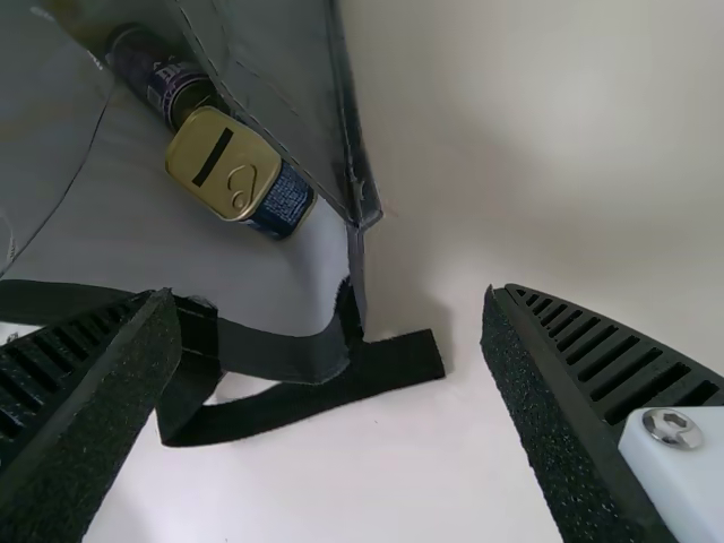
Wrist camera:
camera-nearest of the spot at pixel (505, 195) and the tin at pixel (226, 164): The spot at pixel (505, 195)
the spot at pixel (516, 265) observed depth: 225 mm
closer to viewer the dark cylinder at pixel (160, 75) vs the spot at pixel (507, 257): The spot at pixel (507, 257)
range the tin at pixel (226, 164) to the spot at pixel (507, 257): 180 mm
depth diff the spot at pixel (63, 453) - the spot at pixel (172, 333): -46 mm
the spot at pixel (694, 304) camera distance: 186 mm
